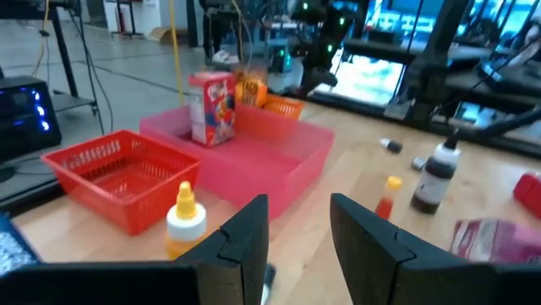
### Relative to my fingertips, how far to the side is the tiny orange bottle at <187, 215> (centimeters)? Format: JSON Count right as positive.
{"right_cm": -6.9}

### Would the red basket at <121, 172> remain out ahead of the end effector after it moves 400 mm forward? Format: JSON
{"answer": false}

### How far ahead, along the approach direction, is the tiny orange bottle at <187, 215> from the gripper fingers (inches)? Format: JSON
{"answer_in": 2.6}

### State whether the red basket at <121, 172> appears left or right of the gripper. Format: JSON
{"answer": "left"}

